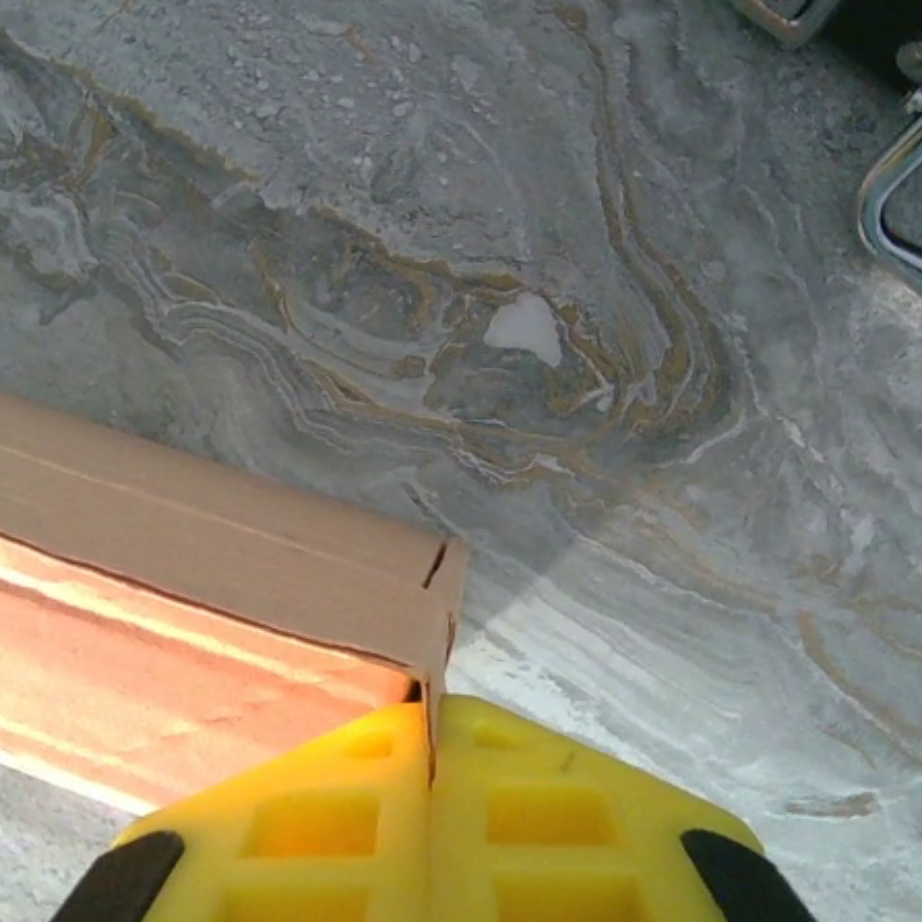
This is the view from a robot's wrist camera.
(1) alignment move for the box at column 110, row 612? No need to be exact.
Solution: left 4 centimeters / up 1 centimeter
(2) Would moving the gripper 2 centimeters in its pointing direction leave it still before the box? True or false?
Solution: false
